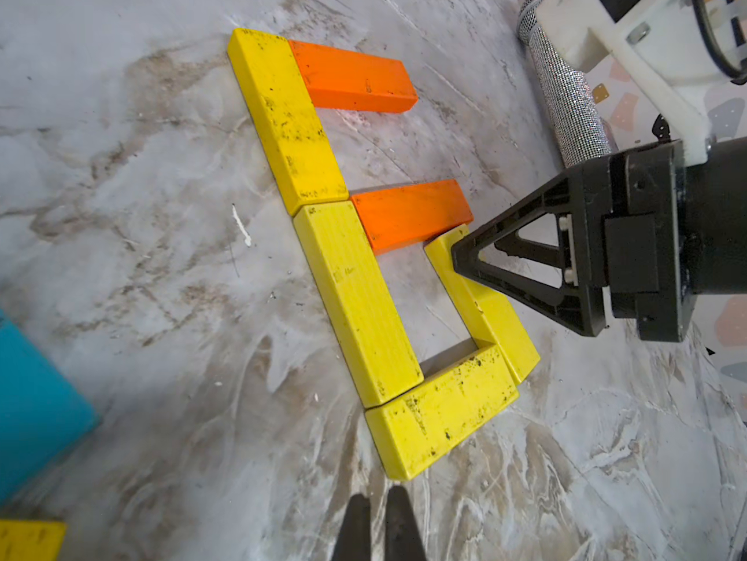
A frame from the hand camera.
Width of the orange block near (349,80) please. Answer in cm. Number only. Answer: 3.4
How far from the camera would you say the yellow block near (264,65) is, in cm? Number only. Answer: 18.9
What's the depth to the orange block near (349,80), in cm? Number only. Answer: 22.3
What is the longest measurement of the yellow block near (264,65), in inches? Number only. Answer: 3.5
